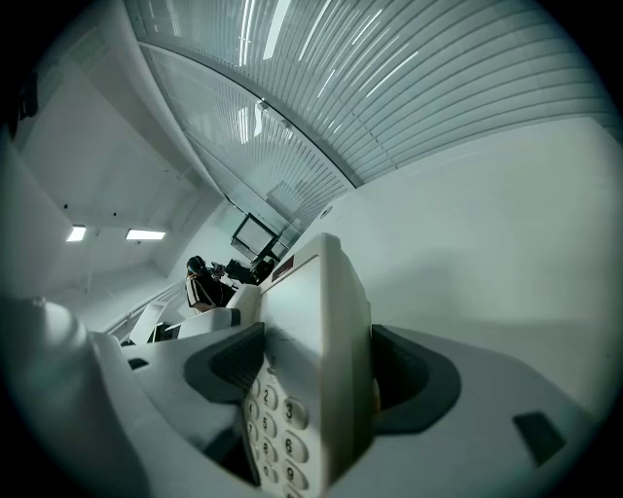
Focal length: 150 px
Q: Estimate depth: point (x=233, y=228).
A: About 397 cm.
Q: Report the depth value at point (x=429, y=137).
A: About 22 cm.
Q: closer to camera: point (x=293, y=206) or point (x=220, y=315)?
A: Point (x=220, y=315).
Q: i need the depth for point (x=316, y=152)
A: About 45 cm.
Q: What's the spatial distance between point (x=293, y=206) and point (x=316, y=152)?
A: About 67 cm.
